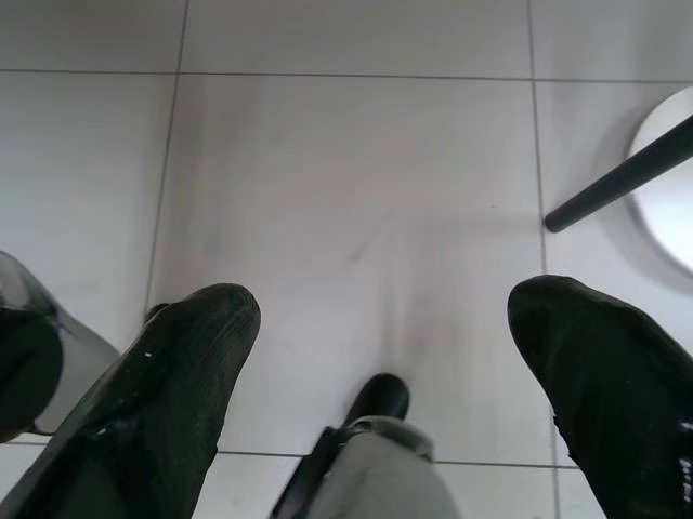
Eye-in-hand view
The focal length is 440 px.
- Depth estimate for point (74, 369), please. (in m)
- It's roughly 0.308 m from the lens.
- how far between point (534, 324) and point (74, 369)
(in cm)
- Straight line: 32.8 cm.
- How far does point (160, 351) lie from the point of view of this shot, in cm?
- 6.6 cm or so.
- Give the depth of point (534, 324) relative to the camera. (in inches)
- 3.6 in from the camera.
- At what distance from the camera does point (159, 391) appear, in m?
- Roughly 0.061 m from the viewpoint.
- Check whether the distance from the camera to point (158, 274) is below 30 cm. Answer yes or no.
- no
